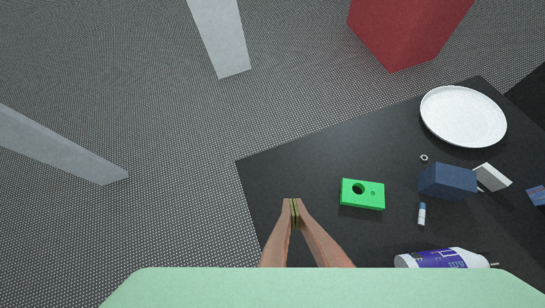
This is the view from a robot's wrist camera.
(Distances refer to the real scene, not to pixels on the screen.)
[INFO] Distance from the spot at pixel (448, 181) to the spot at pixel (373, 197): 128mm
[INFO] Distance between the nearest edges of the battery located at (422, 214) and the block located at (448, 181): 22mm
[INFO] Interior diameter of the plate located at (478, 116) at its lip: 169mm
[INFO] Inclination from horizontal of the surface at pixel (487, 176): 90 degrees
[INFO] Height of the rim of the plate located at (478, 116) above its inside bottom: 19mm
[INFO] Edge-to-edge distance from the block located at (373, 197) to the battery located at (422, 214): 65mm
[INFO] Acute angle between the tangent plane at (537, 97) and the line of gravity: 0 degrees
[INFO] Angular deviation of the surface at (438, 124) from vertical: 90 degrees
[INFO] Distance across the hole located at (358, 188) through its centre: 25mm
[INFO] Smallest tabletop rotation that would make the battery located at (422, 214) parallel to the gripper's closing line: 69 degrees
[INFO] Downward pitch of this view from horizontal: 63 degrees
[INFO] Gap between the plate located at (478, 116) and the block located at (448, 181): 78mm
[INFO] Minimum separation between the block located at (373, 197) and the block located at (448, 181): 71mm
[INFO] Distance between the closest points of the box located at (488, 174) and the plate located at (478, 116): 39mm
